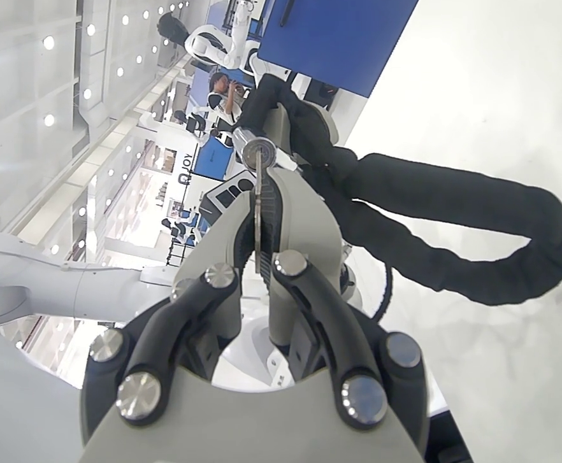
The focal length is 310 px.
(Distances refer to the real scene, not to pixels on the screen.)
Question: Checking: how far is the spot at pixel 185,148 from the spot at pixel 169,199?
Answer: ~94.3 centimetres.

Question: depth of the spot at pixel 33,213
Answer: ~405.8 centimetres.

Question: Give me the difference in range between the spot at pixel 185,148 and the spot at pixel 510,322, the first being farther.
Answer: ~491.3 centimetres.

